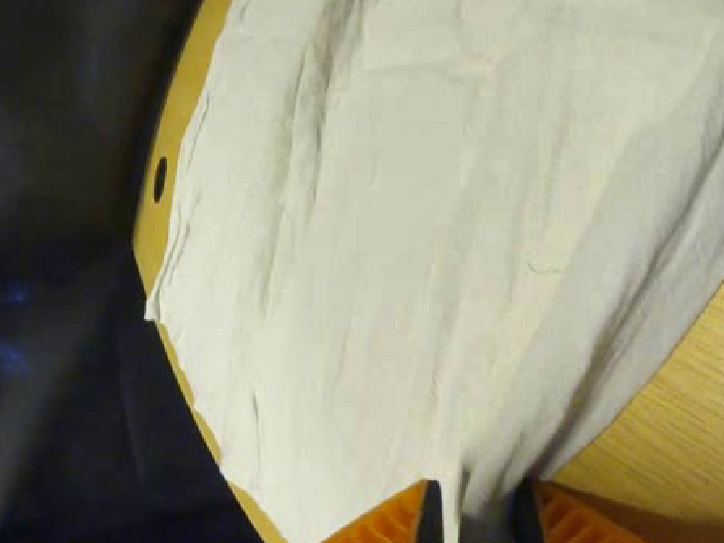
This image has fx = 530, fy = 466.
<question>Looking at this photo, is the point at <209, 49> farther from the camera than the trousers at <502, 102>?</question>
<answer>Yes</answer>
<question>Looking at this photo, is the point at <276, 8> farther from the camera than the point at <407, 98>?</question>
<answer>Yes</answer>
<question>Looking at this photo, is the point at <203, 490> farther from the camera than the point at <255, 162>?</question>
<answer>Yes</answer>
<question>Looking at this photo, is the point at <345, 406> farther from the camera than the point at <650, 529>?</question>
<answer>Yes</answer>
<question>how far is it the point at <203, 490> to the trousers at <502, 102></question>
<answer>That's roughly 780 mm.</answer>
